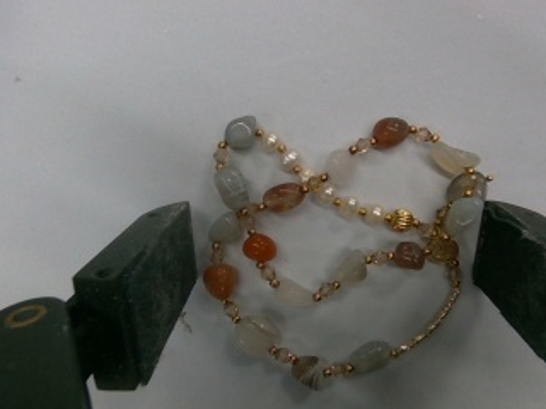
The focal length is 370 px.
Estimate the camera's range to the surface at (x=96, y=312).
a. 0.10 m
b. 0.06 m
b

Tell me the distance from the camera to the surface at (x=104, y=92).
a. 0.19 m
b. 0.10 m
b

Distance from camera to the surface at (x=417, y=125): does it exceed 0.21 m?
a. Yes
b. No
b

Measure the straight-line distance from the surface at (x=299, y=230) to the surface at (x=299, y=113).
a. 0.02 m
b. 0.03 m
b

